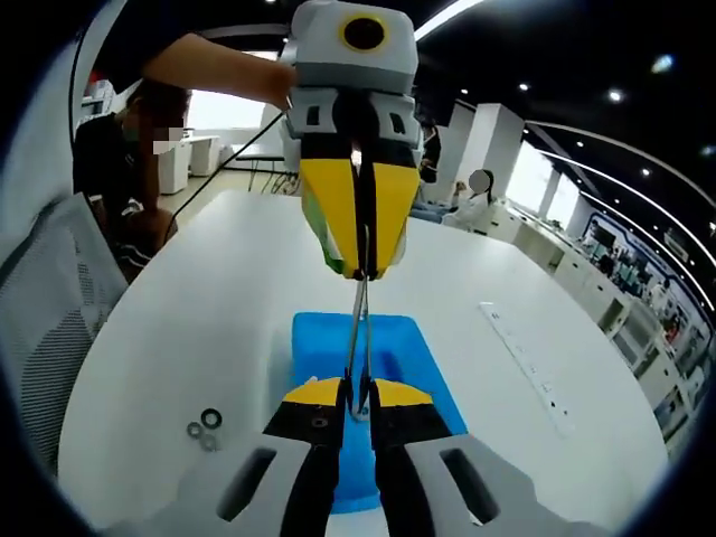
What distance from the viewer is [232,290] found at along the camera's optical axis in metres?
0.277

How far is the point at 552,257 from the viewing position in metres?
2.607

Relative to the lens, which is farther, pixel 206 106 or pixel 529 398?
pixel 206 106

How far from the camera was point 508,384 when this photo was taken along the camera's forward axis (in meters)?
0.247

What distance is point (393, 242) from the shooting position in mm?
85

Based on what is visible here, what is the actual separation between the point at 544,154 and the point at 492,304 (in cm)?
582.2

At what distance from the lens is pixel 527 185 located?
3976mm

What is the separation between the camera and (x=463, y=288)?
44.4 cm

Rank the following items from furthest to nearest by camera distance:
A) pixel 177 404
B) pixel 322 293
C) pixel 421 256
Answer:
pixel 421 256, pixel 322 293, pixel 177 404

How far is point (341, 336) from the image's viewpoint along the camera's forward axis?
0.229 meters

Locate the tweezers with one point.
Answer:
[358,319]

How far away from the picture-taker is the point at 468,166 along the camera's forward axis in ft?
12.025

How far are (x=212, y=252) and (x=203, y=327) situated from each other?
0.168 meters

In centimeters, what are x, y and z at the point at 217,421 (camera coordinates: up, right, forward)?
(-12.1, -11.7, 14.0)

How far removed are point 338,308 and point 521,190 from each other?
17.910 ft

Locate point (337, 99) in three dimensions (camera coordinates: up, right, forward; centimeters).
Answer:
(10.5, -1.4, 11.3)

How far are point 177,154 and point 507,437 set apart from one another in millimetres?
3617

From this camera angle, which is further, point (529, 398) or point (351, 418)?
point (529, 398)
